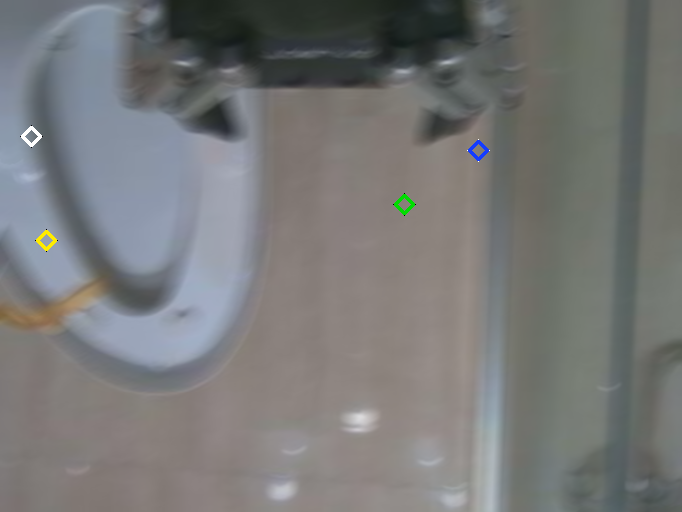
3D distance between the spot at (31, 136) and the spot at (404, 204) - 60 centimetres
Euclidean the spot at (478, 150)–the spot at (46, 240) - 73 centimetres
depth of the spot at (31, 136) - 49 centimetres
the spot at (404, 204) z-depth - 78 centimetres
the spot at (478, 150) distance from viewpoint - 76 centimetres
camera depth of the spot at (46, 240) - 52 centimetres
